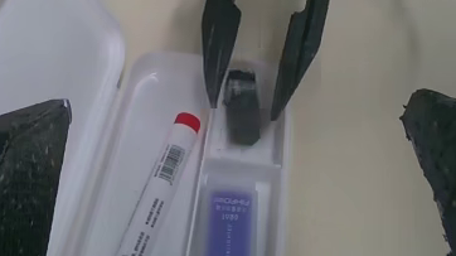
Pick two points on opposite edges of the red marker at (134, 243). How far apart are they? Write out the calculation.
Physical size ≈ 1.3 cm
Edges: (122, 238), (150, 250)
Size in pixels = √((150 − 122)² + (250 − 238)²) = 30 px
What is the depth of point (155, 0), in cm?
31.5
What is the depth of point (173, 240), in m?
0.218
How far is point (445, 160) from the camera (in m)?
0.087
